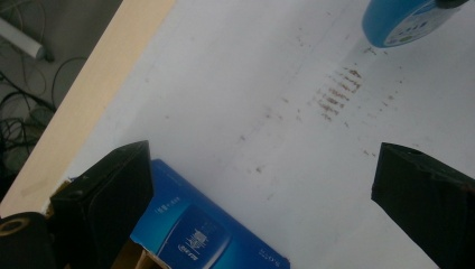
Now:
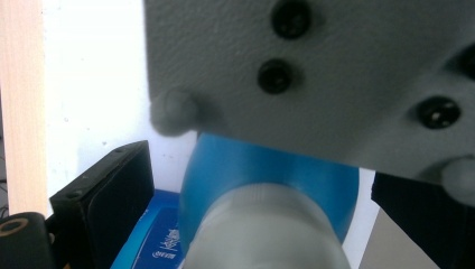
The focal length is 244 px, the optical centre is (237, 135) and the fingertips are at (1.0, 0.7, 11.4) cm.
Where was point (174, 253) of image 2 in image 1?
[196, 256]
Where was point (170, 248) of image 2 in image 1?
[194, 248]
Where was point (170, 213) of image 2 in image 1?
[198, 212]
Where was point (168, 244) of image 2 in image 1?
[193, 244]
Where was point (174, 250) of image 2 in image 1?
[197, 252]
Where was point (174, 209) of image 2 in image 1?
[201, 210]
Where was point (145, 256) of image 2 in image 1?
[171, 244]
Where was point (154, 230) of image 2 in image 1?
[181, 224]
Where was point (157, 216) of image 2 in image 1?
[186, 210]
